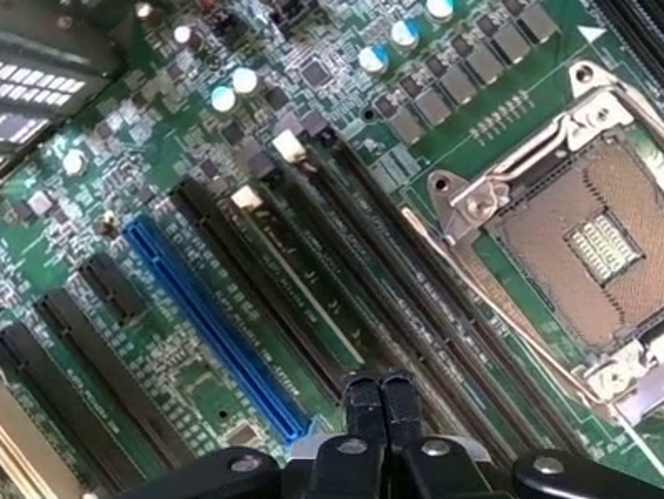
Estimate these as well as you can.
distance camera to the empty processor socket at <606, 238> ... 8.2 inches.
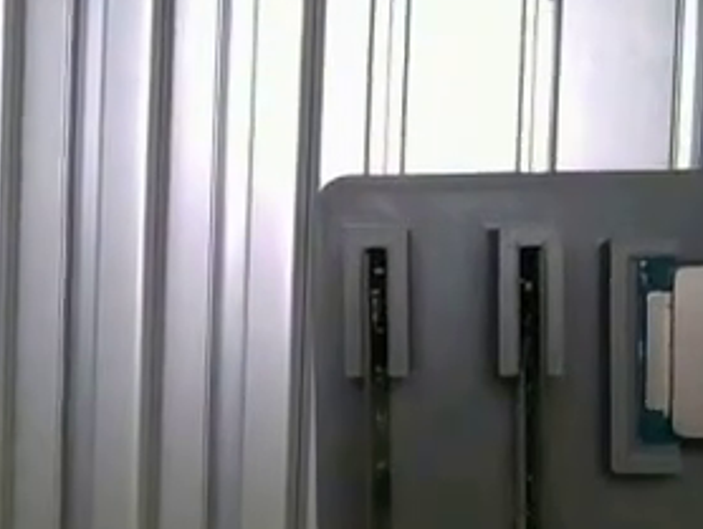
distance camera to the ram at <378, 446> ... 9.5 inches.
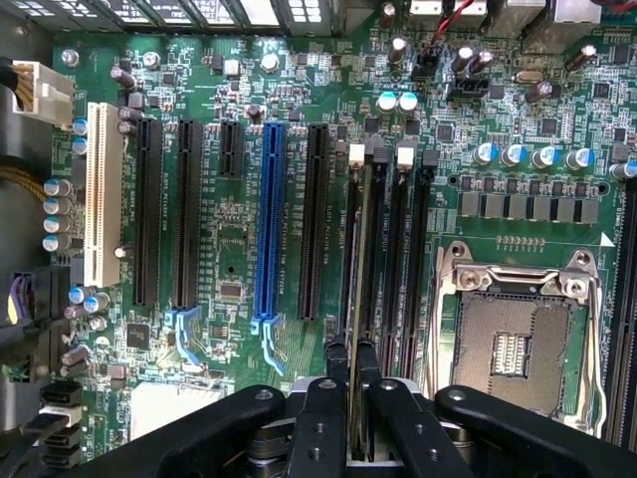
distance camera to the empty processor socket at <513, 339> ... 7.1 inches.
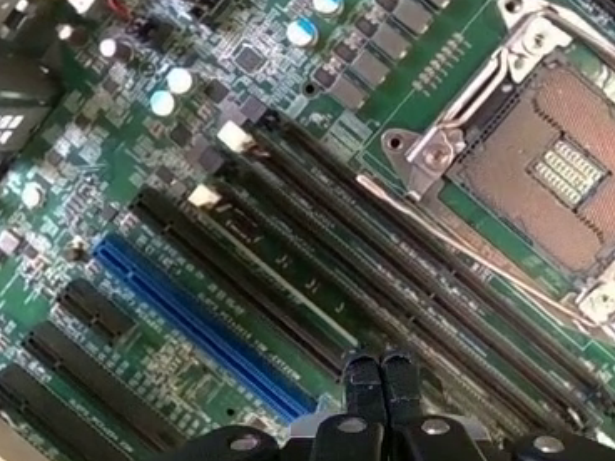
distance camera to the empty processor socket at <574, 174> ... 8.0 inches.
